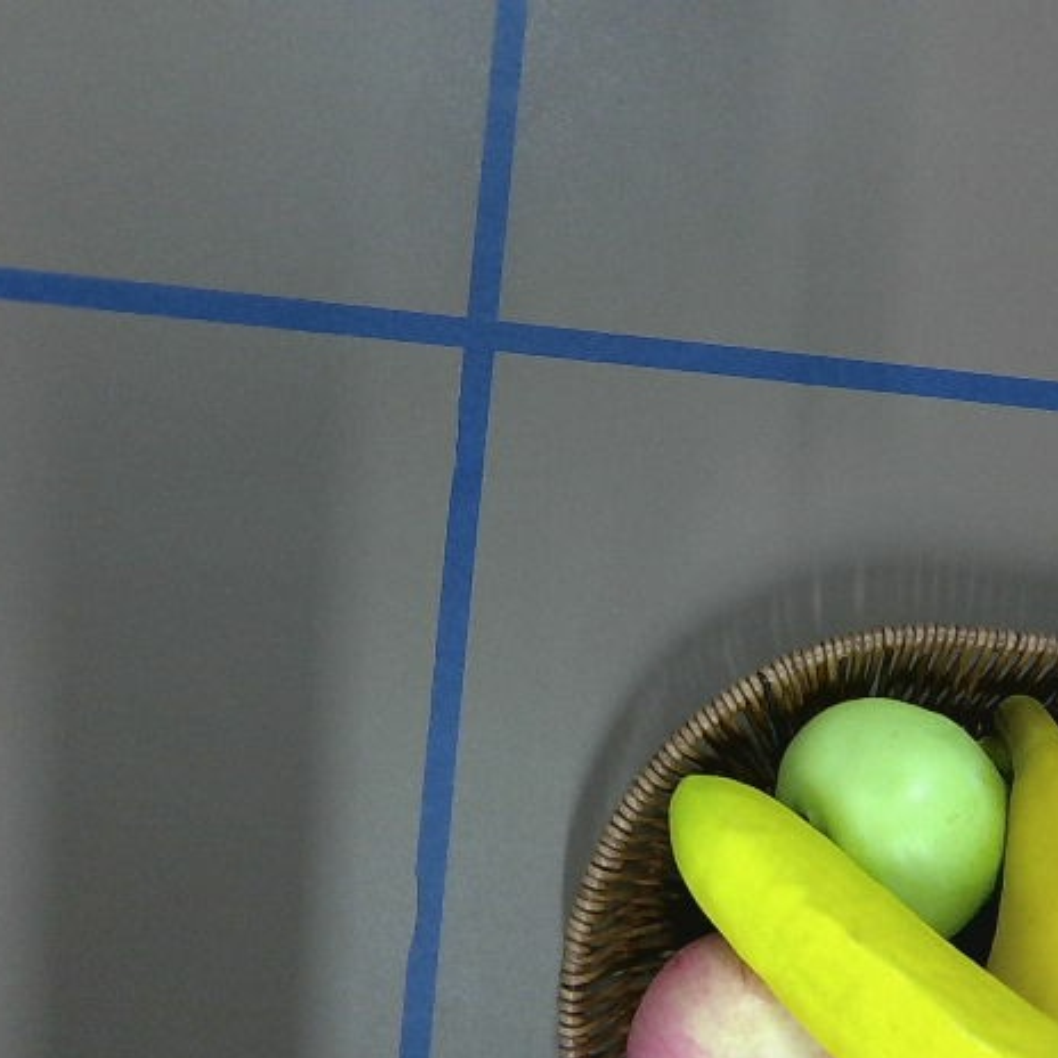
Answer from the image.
Prompt: Before the grasp: does the green apple at <906, 803> fit within a 0.1 m grip aperture? Return a boolean.
Response: true

Prompt: how far away is the red apple at <707, 1034> from the camera in this shot
In metres, please.
Response: 0.284 m

Prompt: distance from camera to the bananas in metres?
Response: 0.258 m

